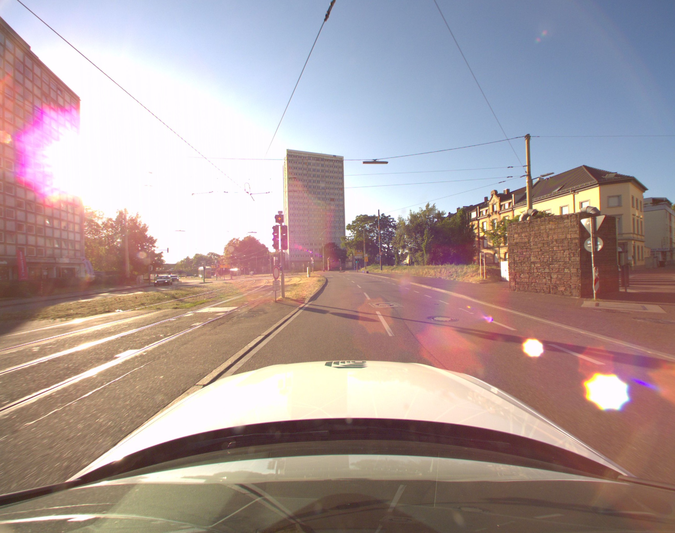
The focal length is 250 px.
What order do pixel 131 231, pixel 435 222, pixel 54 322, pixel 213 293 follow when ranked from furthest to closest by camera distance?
pixel 131 231, pixel 435 222, pixel 213 293, pixel 54 322

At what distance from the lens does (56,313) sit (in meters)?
10.1

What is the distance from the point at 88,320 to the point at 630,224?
168ft

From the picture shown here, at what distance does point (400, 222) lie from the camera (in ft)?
161

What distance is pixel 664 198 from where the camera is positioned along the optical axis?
56.0 metres

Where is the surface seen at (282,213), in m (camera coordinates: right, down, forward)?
(-2.84, -2.41, 11.93)

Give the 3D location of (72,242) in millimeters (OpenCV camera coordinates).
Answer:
(-43664, -3502, 40832)

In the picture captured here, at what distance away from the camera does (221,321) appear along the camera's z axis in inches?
289

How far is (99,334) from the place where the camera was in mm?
6070

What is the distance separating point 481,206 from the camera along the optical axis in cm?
6097

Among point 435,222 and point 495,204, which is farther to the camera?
point 495,204

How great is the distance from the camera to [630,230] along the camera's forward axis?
3192 cm

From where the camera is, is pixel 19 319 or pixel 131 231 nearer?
pixel 19 319

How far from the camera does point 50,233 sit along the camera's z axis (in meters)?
36.4

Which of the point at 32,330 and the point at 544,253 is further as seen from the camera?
the point at 544,253

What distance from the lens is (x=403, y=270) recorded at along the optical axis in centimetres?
3595

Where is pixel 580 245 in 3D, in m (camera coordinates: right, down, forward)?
(9.85, -0.80, 10.46)

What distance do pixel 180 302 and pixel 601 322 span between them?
52.1ft

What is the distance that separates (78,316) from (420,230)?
139 ft

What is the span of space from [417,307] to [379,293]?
16.5ft

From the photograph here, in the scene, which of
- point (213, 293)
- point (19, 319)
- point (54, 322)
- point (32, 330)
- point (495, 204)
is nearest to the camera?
point (32, 330)

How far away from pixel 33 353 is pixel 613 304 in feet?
51.3

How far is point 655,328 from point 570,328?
1.59 metres
